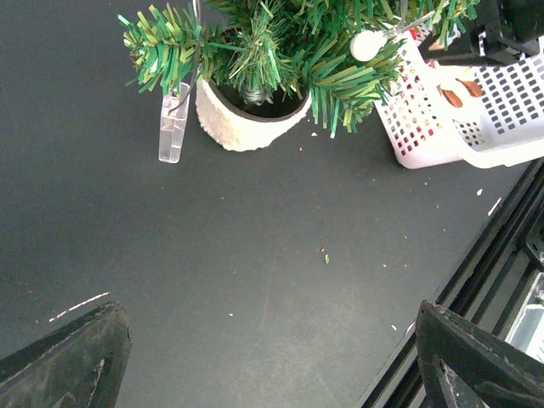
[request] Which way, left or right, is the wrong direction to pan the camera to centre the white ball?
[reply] Left.
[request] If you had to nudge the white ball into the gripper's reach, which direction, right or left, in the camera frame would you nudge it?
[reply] Left.
